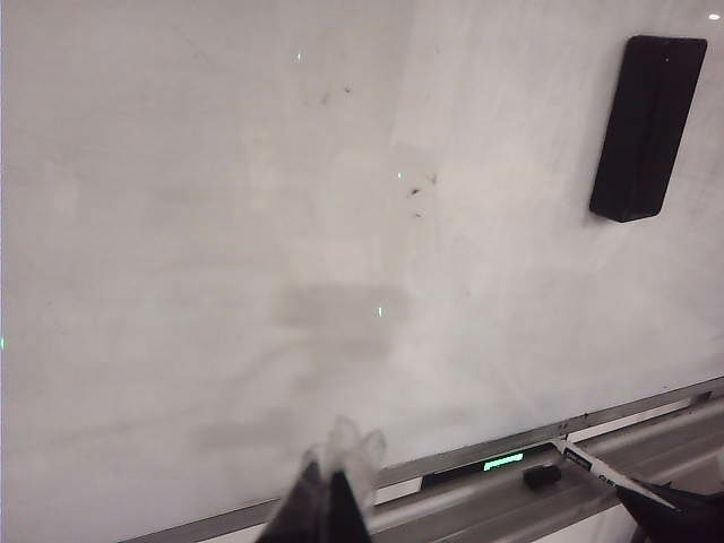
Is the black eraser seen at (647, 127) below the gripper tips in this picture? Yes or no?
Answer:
No.
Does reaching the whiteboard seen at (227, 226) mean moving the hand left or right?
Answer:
Left.
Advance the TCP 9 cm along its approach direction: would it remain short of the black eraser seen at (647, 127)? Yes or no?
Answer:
Yes.
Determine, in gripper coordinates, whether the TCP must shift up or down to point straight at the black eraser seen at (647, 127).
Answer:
Up.
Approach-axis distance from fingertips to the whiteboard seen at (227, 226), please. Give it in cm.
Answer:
~8.6 cm.
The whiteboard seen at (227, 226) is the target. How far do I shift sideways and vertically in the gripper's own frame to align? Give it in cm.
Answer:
5.8 cm left / 7.7 cm up.
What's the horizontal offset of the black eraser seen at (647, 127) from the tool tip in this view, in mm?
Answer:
197 mm right.
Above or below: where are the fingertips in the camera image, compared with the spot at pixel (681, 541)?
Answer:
Above.
